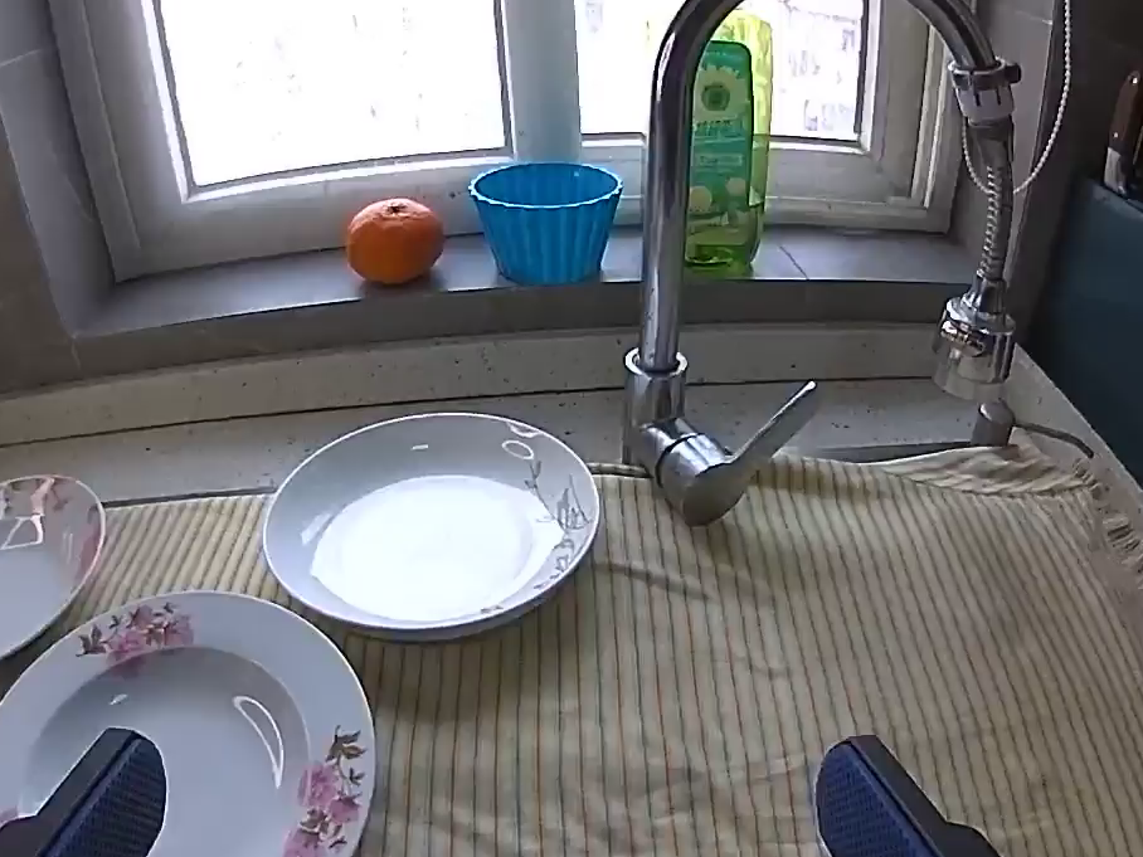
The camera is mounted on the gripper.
* **the striped cloth at column 674, row 770 distance from lens:** 31.6cm.
* **Distance (the pink-flowered plate at column 220, row 770, the chrome faucet at column 665, row 207):** 34.1cm.
* **the blue cup at column 548, row 218 distance from viewpoint:** 50.4cm.
